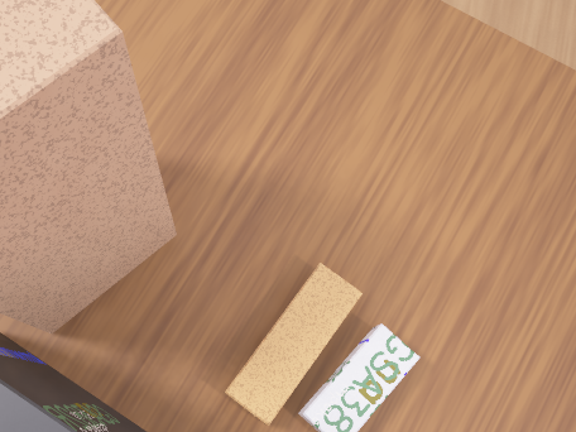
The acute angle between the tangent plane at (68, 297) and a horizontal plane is 90 degrees.
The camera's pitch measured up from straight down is 19 degrees.
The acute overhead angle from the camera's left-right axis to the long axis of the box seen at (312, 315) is 55 degrees.
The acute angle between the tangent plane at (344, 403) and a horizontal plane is 0 degrees.
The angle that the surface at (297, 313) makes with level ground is 0 degrees.
